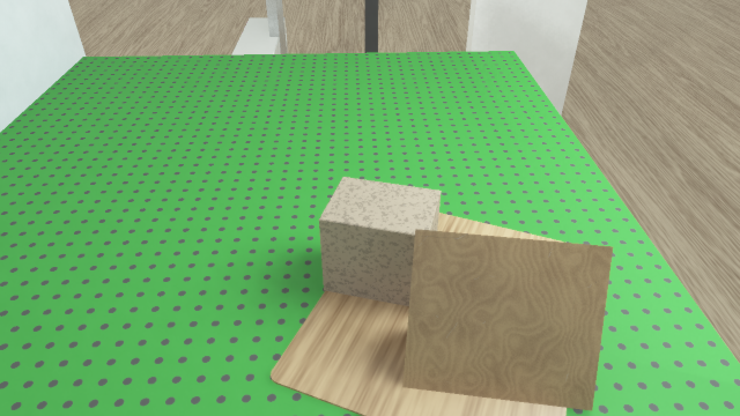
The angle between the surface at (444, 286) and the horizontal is 61°.
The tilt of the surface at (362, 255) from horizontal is 90°.
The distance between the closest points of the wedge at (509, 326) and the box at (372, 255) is 0.9 inches.
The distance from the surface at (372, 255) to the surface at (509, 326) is 5.1 inches.
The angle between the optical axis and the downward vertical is 54°.
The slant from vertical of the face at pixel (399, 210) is 90°.
